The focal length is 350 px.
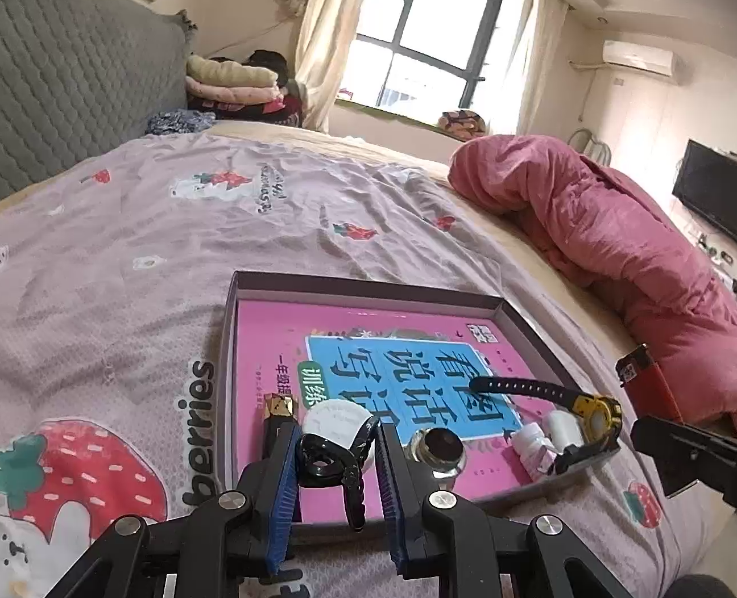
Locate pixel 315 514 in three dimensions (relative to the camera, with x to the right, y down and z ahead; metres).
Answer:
(-0.027, 0.114, 0.161)

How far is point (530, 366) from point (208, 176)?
0.618 meters

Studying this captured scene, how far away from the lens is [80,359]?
0.187 m

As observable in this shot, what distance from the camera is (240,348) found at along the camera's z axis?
0.839 feet

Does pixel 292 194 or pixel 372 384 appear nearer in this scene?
pixel 372 384

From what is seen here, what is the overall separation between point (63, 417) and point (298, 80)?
2708mm

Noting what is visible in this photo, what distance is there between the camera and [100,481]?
0.415 ft

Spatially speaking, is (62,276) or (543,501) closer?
(543,501)

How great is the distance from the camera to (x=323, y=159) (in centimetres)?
87.2

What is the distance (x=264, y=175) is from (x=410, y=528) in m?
0.702

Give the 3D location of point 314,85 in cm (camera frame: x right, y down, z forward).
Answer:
(-35.3, -158.2, 221.3)

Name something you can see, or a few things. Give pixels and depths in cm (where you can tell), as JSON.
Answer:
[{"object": "window", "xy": [420, 52]}, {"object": "dark gold-topped tube", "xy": [274, 425]}, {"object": "metal fitting", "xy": [435, 448], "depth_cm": 18.1}, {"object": "wall television", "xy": [721, 201]}, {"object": "shallow grey tray", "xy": [363, 290], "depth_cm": 34.6}, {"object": "white cap", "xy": [334, 420], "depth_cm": 20.0}]

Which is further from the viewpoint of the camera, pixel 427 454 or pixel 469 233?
pixel 469 233

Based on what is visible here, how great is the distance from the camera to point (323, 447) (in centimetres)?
10.9

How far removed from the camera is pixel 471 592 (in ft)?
0.151

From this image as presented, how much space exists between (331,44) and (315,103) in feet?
1.672

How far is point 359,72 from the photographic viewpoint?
3.007 m

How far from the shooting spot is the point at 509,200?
0.950m
